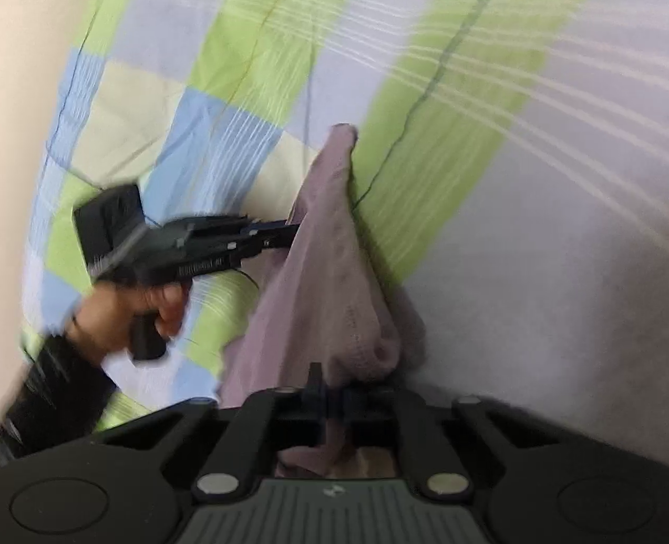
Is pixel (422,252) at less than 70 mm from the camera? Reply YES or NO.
NO
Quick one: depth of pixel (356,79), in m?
0.292 m
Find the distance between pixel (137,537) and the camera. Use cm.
4.2 cm
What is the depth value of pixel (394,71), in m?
0.230 m
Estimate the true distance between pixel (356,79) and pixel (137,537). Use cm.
31.8 cm
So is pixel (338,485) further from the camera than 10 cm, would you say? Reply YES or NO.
NO
